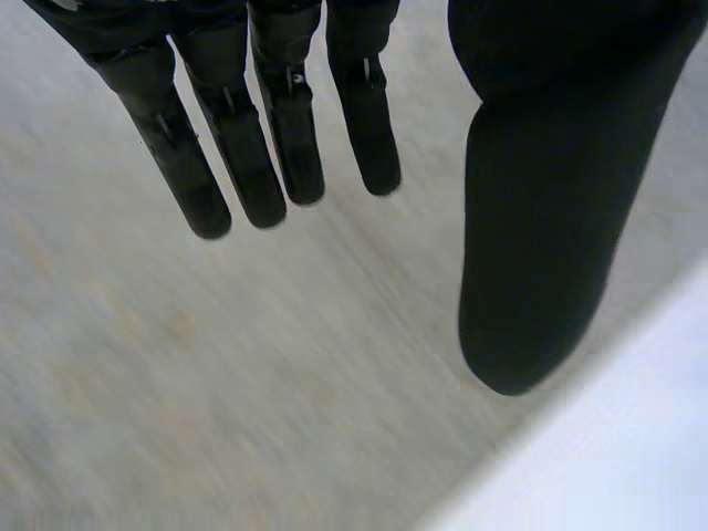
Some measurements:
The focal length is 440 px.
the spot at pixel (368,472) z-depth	56 centimetres
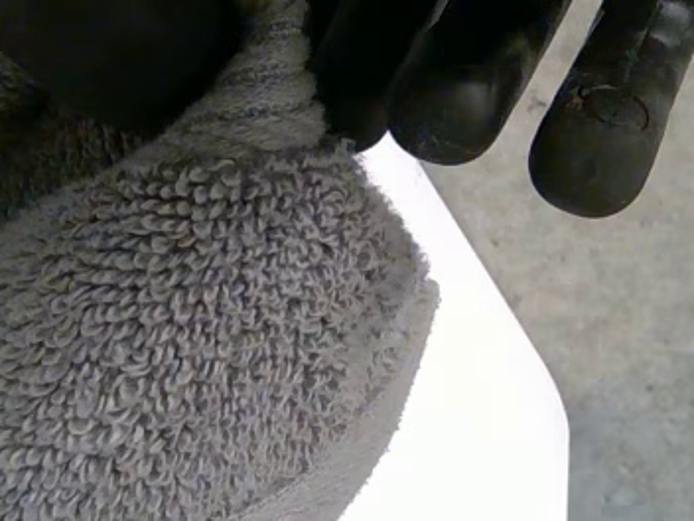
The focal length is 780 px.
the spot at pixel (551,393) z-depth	66 centimetres
